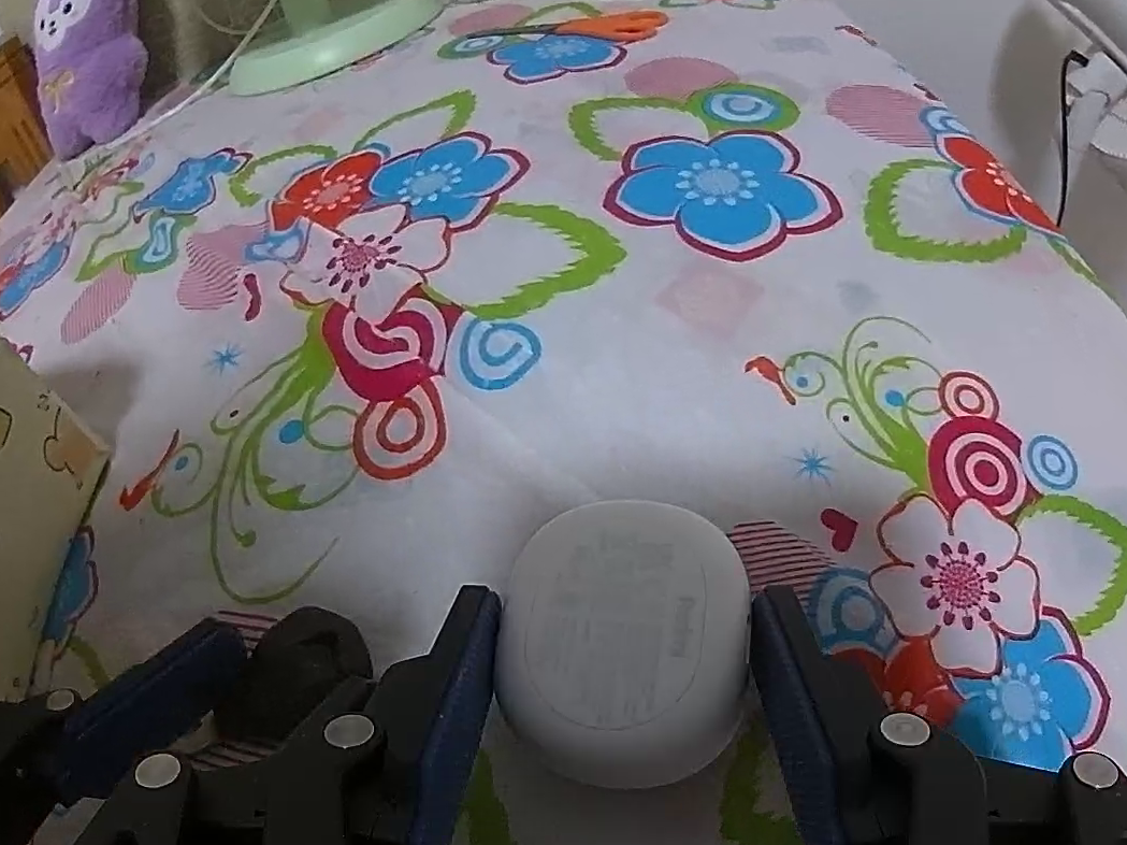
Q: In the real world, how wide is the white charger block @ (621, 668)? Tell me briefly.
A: The white charger block @ (621, 668) is roughly 0.04 m across.
